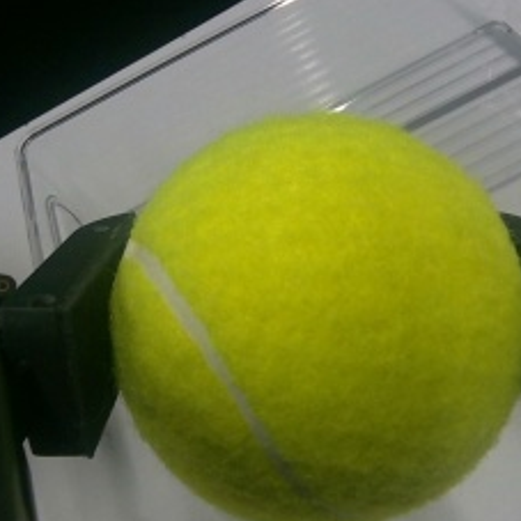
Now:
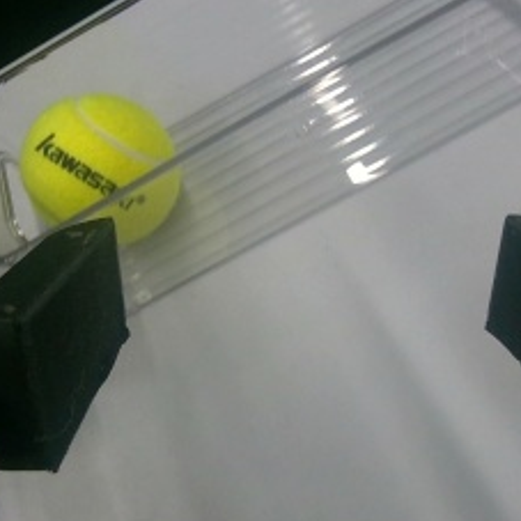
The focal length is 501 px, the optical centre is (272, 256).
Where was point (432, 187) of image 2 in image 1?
hidden
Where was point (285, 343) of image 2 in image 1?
hidden
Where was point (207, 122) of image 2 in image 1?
hidden
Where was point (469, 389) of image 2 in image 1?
[509, 445]
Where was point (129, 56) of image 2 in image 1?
[165, 98]
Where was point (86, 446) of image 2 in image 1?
[122, 489]
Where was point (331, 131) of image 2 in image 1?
hidden
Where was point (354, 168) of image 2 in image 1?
hidden
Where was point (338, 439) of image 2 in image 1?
hidden
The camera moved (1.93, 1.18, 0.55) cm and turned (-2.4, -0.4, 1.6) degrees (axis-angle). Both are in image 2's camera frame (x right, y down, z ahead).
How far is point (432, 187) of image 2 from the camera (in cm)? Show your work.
Match in image 1: hidden, so can't triangulate
Depth by eye ≈ 22.0 cm
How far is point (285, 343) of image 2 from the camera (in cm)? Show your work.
Match in image 1: hidden, so can't triangulate
Depth by eye ≈ 20.8 cm
